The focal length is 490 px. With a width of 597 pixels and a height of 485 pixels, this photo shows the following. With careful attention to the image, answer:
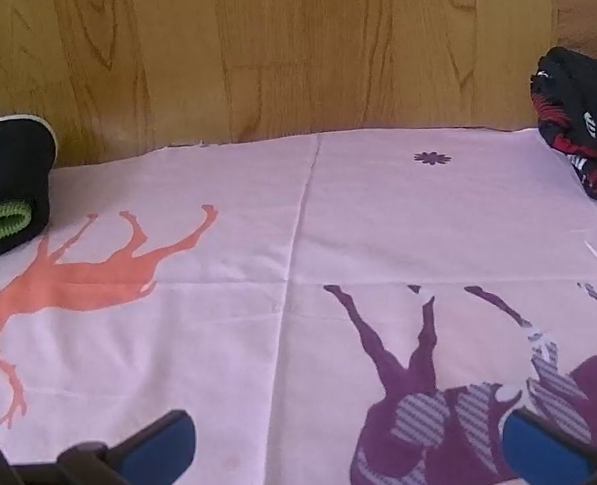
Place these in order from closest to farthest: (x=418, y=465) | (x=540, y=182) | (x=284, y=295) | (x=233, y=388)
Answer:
1. (x=418, y=465)
2. (x=233, y=388)
3. (x=284, y=295)
4. (x=540, y=182)

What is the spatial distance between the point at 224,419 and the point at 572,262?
249mm

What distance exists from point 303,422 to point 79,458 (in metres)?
0.148

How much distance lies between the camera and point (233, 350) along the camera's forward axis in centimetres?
26.4

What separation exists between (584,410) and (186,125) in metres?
0.464

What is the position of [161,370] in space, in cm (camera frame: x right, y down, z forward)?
(-7.6, 6.8, 25.5)

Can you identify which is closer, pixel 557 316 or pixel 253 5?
pixel 557 316

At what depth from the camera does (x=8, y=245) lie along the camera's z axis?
377mm

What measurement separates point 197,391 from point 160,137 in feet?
1.191

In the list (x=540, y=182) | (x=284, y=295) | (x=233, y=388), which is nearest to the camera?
(x=233, y=388)

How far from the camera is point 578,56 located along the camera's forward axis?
1.342 ft

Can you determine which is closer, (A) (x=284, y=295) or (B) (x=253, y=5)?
(A) (x=284, y=295)

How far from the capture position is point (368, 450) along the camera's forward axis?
20.3 centimetres

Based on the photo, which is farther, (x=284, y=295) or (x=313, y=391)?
(x=284, y=295)

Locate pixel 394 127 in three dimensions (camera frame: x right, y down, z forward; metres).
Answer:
(0.103, -0.128, 0.525)

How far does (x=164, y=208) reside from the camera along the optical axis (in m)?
0.413

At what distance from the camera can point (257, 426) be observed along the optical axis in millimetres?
221

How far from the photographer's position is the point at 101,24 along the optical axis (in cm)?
45.5

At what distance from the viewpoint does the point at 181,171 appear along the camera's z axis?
0.478m

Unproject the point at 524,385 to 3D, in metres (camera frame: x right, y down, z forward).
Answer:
(0.113, 0.071, 0.221)

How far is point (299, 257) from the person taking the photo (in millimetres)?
331

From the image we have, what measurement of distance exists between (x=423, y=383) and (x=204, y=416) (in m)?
0.110

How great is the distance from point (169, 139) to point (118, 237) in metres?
0.186
